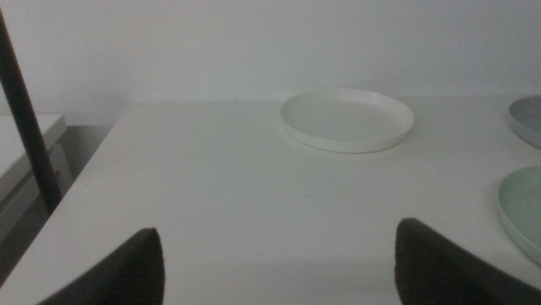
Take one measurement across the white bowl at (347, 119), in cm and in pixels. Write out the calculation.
True size ≈ 18.0 cm
Edges: (283, 121), (414, 121)
Size in pixels = 414 − 283 = 131 px
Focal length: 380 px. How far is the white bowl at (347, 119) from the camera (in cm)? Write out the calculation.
Distance from the camera = focal length × true size / size in pixels = 380 × 18.0 / 131 = 52.2 cm
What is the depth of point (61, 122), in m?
0.623
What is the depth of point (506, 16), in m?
0.577
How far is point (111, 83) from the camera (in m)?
0.621
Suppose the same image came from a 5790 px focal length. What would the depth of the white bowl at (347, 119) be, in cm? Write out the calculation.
Distance from the camera = focal length × true size / size in pixels = 5790 × 18.0 / 131 = 795.6 cm
